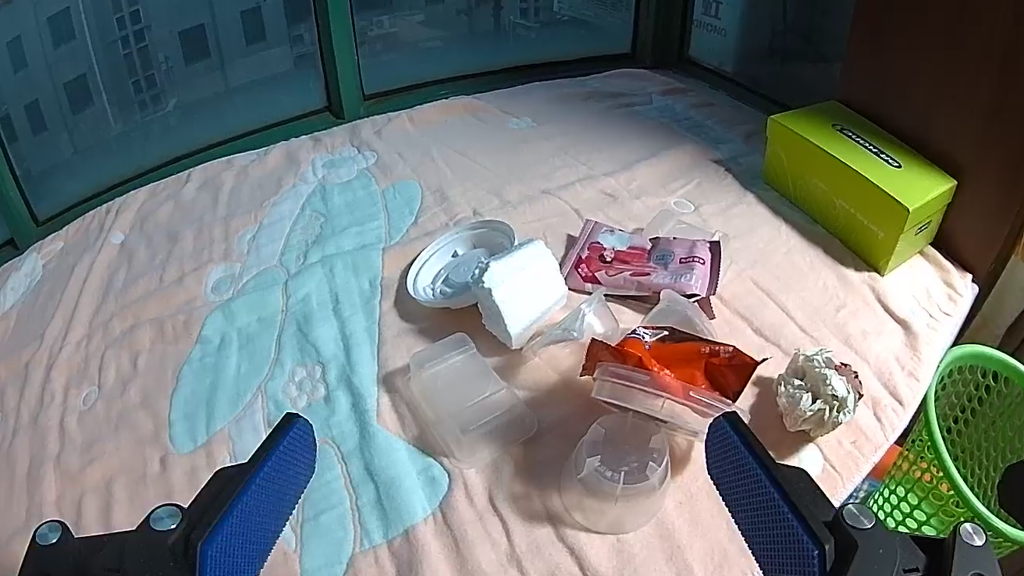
What gripper opening do I need for the white foam block?
Answer: 68 millimeters
What depth does the camera see the white foam block at?
Answer: 322 millimeters
Quick check: how far is the white foam block at column 522, row 288 from the round lid at column 444, row 274?
Answer: 98 millimeters
Camera-to-round lid at column 444, row 274 range?
Answer: 397 millimeters
